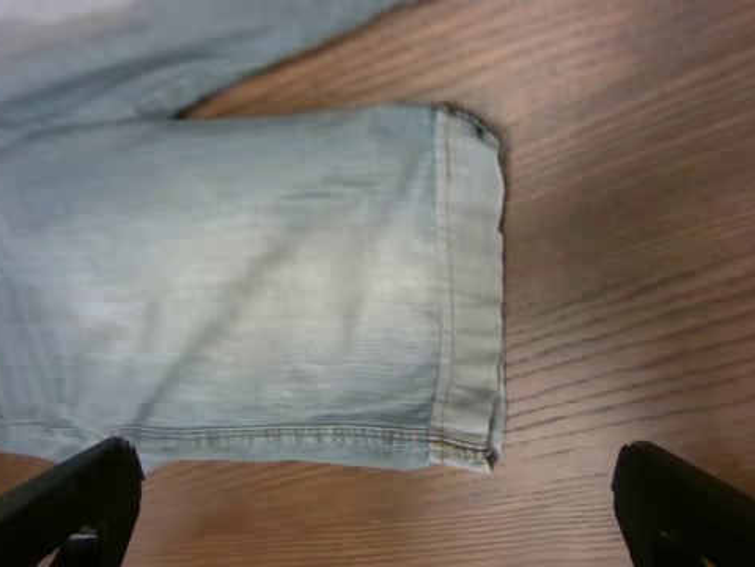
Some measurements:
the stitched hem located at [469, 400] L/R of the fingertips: right
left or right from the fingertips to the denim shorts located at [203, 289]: left
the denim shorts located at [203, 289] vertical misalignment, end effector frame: down: 6.8 centimeters
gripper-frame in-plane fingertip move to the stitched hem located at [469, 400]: right: 4.9 centimeters, then down: 10.1 centimeters
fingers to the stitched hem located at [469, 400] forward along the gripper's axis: 15.2 centimeters
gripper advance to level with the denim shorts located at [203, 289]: 22.1 centimeters
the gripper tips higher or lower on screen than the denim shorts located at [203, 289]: lower
